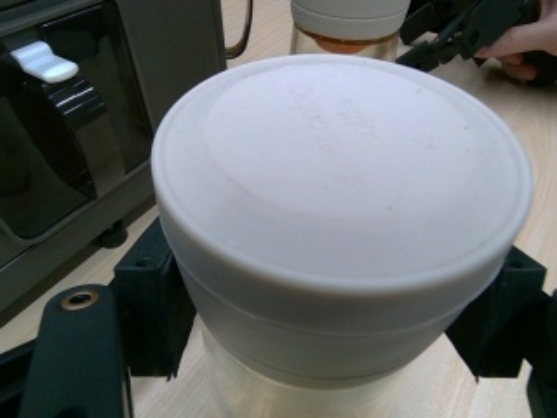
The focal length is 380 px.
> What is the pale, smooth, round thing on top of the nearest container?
Lid
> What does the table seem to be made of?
It seems to be made of light-coloured wood or a wood-look laminate.
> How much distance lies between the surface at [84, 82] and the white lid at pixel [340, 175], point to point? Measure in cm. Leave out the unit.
12.0
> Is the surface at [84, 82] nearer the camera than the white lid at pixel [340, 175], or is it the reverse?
white lid at pixel [340, 175]
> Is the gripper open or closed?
Partly open, around a jar
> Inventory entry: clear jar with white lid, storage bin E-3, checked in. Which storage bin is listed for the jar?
The jar is listed in storage bin E-3.
